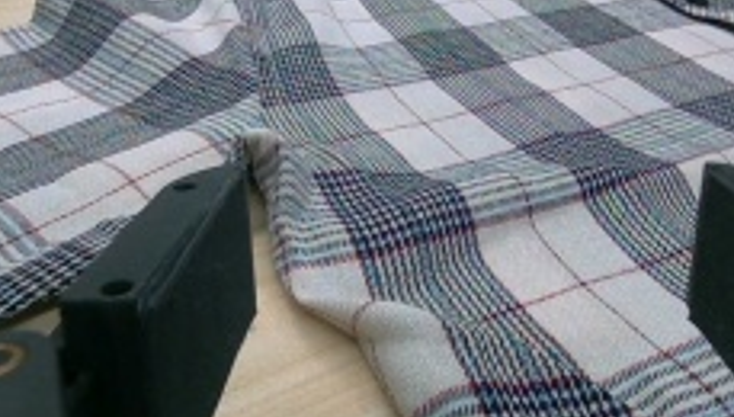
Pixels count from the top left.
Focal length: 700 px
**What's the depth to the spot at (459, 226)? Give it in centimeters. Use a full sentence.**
In this image, the depth of the spot at (459, 226) is roughly 19.1cm.

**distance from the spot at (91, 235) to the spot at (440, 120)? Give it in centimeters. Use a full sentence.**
The direct distance between the spot at (91, 235) and the spot at (440, 120) works out to 11.9cm.

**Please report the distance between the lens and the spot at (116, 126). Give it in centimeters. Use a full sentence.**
Relative to the camera, the spot at (116, 126) sits at a depth of 24.8cm.

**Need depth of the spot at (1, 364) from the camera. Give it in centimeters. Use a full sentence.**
The spot at (1, 364) appears at a camera distance of 6.8cm.

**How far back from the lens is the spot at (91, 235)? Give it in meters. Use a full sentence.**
From where the picture was taken, the spot at (91, 235) is about 0.193m away.

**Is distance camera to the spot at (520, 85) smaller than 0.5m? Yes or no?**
yes

